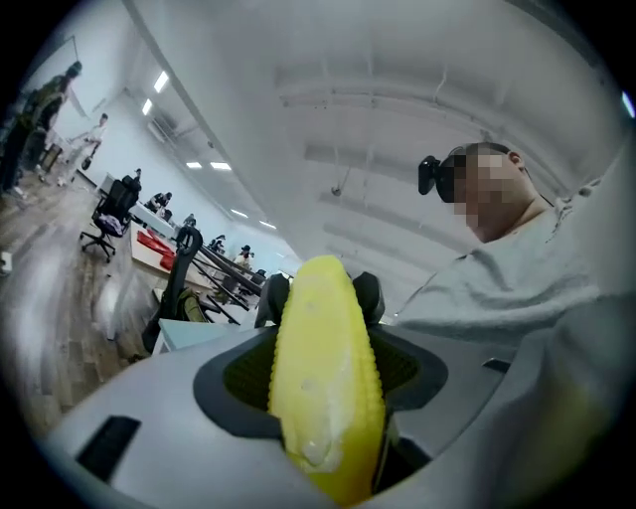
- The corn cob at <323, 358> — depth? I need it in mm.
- 67 millimeters
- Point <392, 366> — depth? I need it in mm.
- 60 millimeters
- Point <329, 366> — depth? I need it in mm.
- 64 millimeters
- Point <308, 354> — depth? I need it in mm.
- 70 millimeters
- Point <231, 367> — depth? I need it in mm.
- 50 millimeters
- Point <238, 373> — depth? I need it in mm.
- 53 millimeters
